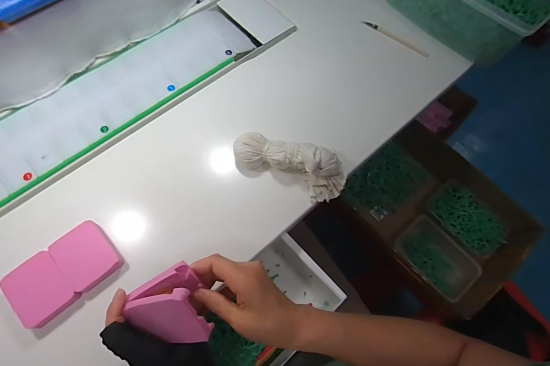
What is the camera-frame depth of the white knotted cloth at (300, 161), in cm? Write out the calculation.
Edges: (239, 136), (343, 188)
Real size across the line of sight: about 15.9 cm
Apparent size = sqrt((343 - 239)^2 + (188 - 136)^2) = 116 px
Focal length: about 300 px
Depth = focal length * real size / apparent size = 300 * 15.9 / 116 = 41.1 cm
